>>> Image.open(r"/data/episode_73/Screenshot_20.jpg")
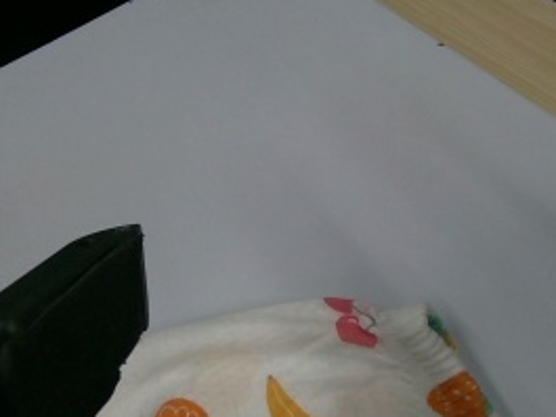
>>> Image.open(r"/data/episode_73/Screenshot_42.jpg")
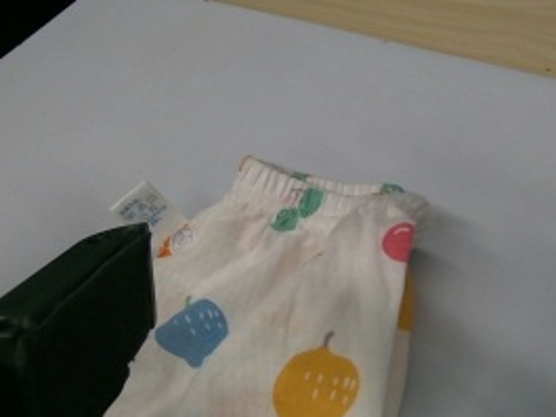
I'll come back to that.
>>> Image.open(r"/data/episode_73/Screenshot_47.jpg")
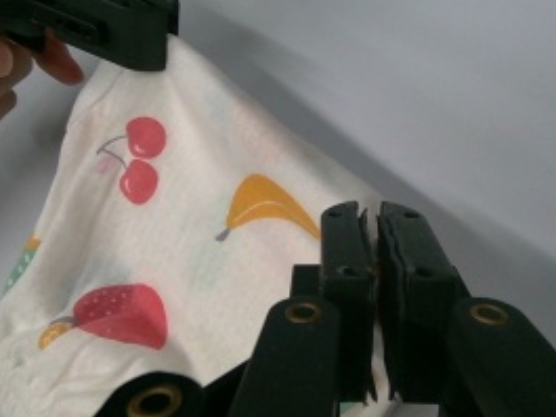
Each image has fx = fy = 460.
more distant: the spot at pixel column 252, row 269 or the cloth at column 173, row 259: the cloth at column 173, row 259
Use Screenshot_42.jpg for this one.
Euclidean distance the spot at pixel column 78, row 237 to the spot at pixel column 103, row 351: 9.0 inches
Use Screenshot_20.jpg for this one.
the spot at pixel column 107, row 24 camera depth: 13.4 inches
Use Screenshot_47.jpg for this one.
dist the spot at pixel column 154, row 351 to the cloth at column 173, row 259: 1.1 inches
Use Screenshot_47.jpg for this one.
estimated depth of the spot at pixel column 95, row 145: 6.9 inches
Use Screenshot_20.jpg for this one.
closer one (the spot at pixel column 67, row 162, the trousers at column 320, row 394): the trousers at column 320, row 394
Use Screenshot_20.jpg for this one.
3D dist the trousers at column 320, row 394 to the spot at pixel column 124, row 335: 4.2 inches
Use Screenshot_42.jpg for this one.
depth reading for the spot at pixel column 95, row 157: 13.0 inches
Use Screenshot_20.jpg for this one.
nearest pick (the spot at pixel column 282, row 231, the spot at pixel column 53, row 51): the spot at pixel column 282, row 231
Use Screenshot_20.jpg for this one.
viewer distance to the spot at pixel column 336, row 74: 10.3 inches
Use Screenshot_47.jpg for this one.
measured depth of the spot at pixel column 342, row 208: 3.6 inches
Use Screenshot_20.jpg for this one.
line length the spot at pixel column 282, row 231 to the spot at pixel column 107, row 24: 9.0 inches
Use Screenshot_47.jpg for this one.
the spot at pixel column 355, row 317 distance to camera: 2.8 inches
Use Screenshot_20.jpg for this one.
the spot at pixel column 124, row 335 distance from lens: 3.2 inches
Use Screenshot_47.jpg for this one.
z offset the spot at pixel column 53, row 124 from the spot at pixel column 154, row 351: 6.1 inches
